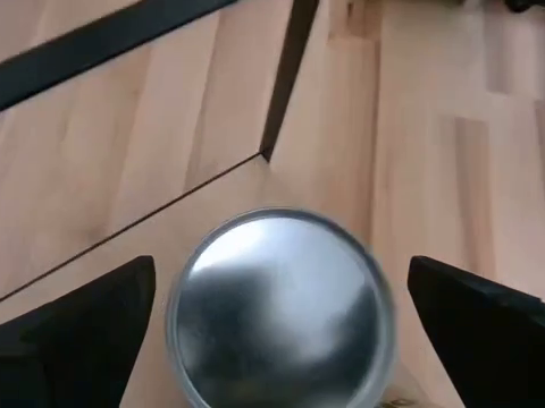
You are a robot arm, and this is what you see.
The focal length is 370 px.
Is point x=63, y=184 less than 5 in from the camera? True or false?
False
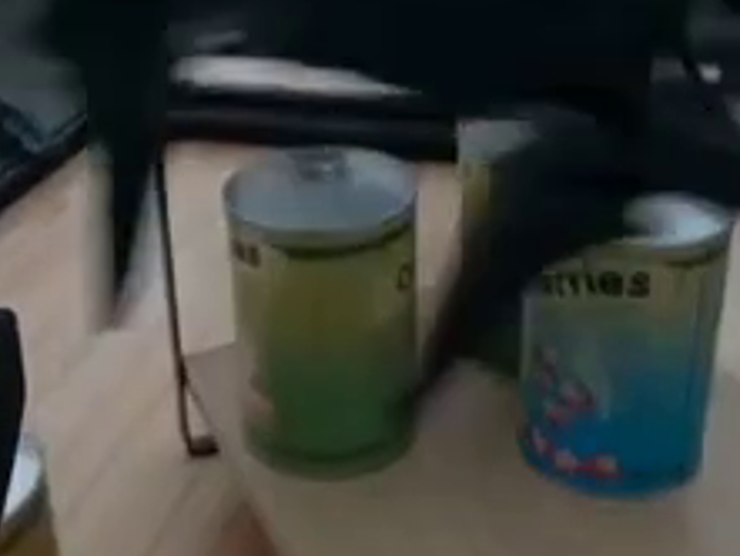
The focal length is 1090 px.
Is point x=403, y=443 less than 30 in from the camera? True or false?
True
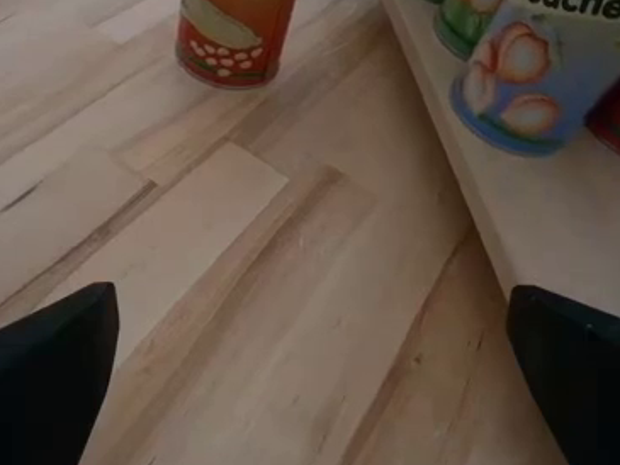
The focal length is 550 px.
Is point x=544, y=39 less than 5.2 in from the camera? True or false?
False
